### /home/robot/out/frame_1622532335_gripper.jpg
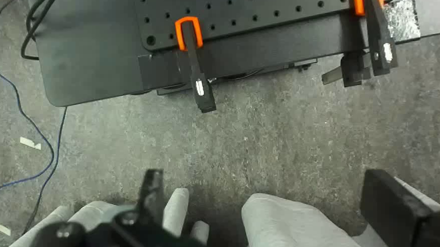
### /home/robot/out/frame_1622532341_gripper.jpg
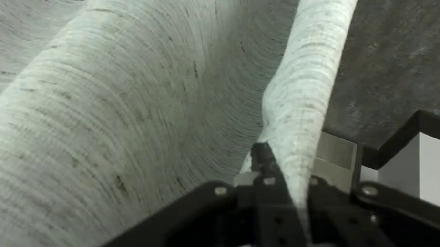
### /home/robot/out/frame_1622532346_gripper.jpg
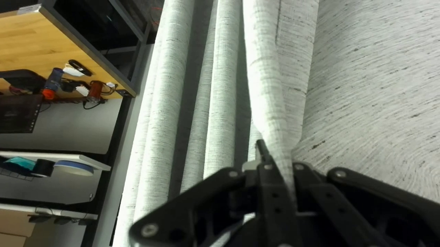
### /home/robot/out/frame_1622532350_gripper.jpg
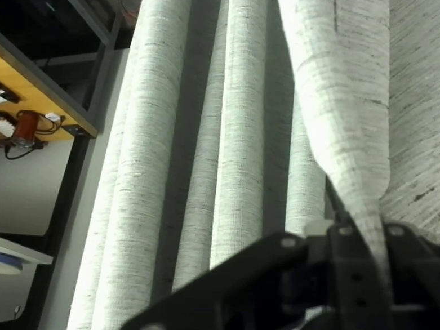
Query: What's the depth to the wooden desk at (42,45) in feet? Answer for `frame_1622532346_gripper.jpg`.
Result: 4.5
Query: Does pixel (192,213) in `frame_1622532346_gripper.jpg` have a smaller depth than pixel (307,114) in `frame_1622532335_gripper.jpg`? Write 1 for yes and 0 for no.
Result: 1
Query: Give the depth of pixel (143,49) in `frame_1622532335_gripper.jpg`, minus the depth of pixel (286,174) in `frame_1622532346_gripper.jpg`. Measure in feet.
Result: 1.1
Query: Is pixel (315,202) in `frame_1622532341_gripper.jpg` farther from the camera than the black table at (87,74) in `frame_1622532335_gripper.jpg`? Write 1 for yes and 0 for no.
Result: 0
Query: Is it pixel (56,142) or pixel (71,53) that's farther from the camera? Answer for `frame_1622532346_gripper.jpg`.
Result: pixel (56,142)
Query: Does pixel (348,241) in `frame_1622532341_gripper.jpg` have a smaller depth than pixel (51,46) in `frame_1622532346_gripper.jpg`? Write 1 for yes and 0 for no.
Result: 1
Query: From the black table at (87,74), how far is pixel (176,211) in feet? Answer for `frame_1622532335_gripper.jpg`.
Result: 2.6
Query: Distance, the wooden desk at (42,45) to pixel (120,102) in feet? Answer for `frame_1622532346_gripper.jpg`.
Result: 1.8
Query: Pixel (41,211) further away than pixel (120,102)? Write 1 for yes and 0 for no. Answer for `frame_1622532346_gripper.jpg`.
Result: 0
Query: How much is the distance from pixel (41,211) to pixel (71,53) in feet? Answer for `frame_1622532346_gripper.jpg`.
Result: 2.8
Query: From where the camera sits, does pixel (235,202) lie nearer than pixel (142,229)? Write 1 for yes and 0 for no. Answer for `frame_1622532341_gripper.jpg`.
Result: 0
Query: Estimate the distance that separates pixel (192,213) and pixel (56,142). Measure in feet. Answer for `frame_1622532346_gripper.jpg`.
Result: 6.5
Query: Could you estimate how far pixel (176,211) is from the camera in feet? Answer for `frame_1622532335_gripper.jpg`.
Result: 3.9
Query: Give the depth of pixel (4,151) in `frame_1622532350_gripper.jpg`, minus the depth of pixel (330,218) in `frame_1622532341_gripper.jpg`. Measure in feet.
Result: 5.7
